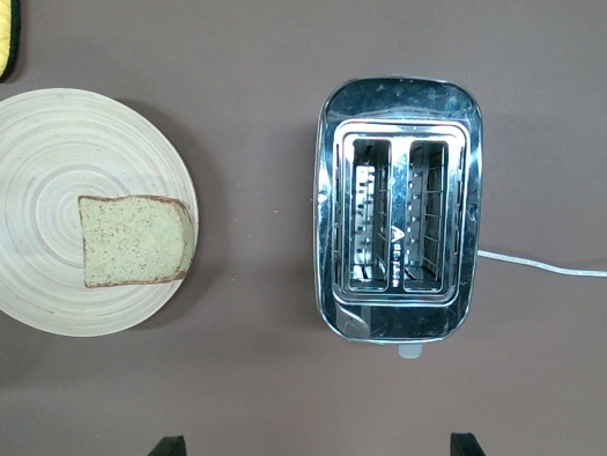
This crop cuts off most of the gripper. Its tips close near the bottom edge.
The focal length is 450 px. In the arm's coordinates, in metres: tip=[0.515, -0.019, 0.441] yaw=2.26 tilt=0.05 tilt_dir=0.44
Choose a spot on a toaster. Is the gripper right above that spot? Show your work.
Toaster: at (398, 162)
Going straight down, the gripper lands at: (337, 296)
Offset right in the picture ≈ 0.058 m
Offset up in the picture ≈ 0.123 m
Picture right, in the arm's axes = (cos(yaw), sin(yaw)) = (cos(2.26), sin(2.26)) = (-0.636, 0.772)
Picture up, in the arm's axes = (-sin(yaw), cos(yaw)) = (-0.772, -0.636)
Move = offset right * picture right + offset up * picture up = 0.058 * (-0.636, 0.772) + 0.123 * (-0.772, -0.636) = (-0.132, -0.033) m
Target = tip + move = (0.515, -0.019) + (-0.132, -0.033) = (0.383, -0.052) m
Length of the move = sqrt((-0.132)^2 + (-0.033)^2) = 0.136 m
Lined up (within 0.02 m)? 0.136 >= 0.02, so no
